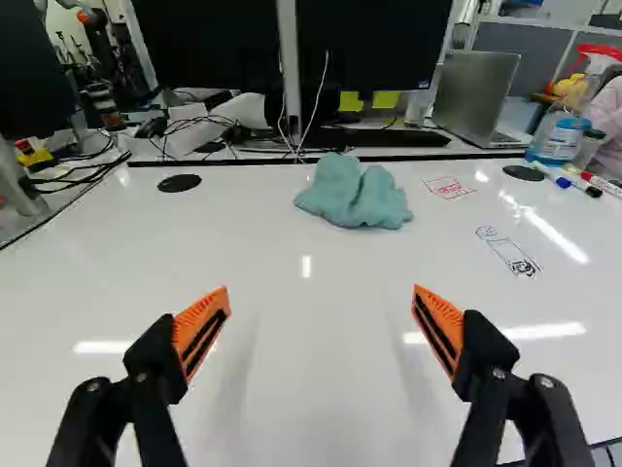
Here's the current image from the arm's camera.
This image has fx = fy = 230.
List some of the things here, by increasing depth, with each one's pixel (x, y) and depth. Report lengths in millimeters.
teal cloth: [339, 194]; 430 mm
black computer monitor: [225, 44]; 508 mm
whiteboard marker: [553, 175]; 538 mm
clear spray bottle: [557, 140]; 566 mm
black computer monitor: [372, 45]; 578 mm
silver laptop: [473, 88]; 672 mm
black keyboard: [327, 138]; 681 mm
yellow sticky note: [349, 100]; 712 mm
black keyboard: [497, 137]; 719 mm
yellow sticky note: [388, 99]; 734 mm

